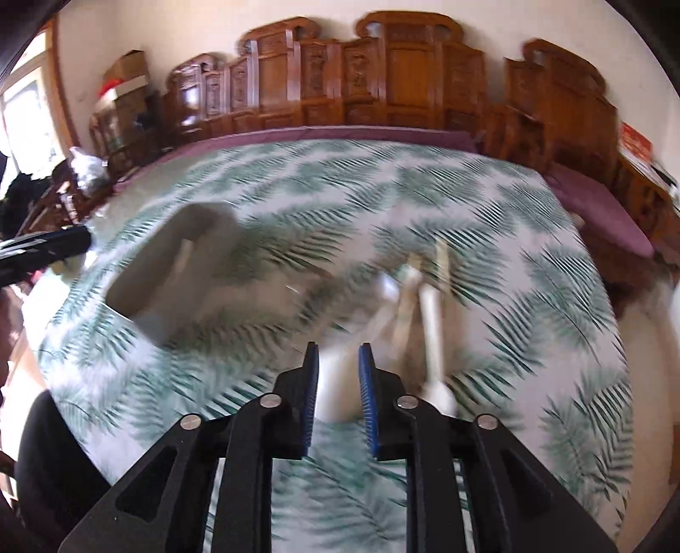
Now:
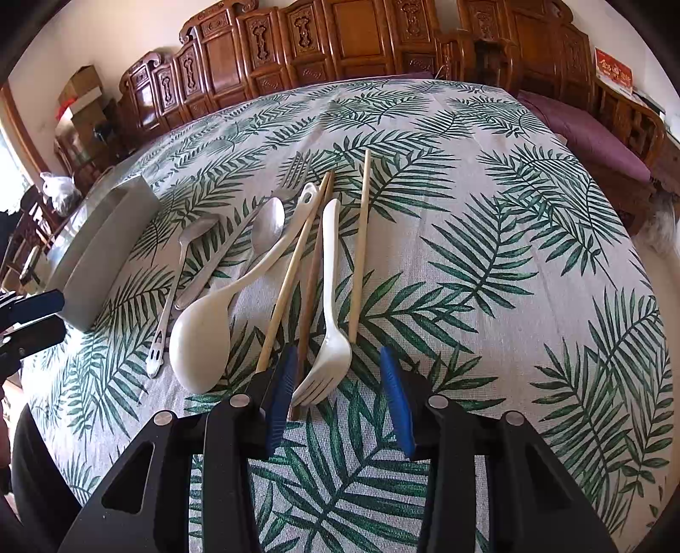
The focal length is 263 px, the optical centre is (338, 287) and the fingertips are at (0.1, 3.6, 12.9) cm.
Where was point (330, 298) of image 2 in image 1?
[436, 362]
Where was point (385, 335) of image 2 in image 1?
[463, 384]
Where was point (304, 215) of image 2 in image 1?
[406, 292]
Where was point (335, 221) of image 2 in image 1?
[436, 305]
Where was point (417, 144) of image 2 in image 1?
[477, 237]
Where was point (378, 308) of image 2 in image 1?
[457, 367]
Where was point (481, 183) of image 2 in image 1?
[521, 280]
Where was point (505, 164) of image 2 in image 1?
[538, 264]
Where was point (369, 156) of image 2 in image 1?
[445, 243]
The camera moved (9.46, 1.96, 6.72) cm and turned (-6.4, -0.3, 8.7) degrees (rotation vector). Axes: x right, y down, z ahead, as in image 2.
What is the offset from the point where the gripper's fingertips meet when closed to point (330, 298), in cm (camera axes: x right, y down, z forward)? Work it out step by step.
Same point in image 1: (436, 362)
Lens distortion: too large to triangulate
Depth: about 15.0 cm
Right of the camera = (x - centre x) * depth / focal length = (330 - 338) * 15.0 / 263 = -0.5 cm
Down from the camera = (y - centre y) * depth / focal length = (298 - 287) * 15.0 / 263 = 0.6 cm
Offset = (right, down, depth) - fingertips = (-0.5, 0.6, 15.0) - (0.1, 3.6, 12.9) = (-0.6, -3.0, 2.1) cm
Between the fingers? no
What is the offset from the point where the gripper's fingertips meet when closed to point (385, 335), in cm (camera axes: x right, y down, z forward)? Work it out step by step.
Same point in image 1: (463, 384)
Lens distortion: too large to triangulate
Depth: about 13.7 cm
Right of the camera = (x - centre x) * depth / focal length = (385 - 338) * 13.7 / 263 = 2.4 cm
Down from the camera = (y - centre y) * depth / focal length = (335 - 287) * 13.7 / 263 = 2.5 cm
Offset = (right, down, depth) - fingertips = (2.4, 2.5, 13.7) - (0.1, 3.6, 12.9) = (2.3, -1.1, 0.8) cm
Between the fingers? maybe
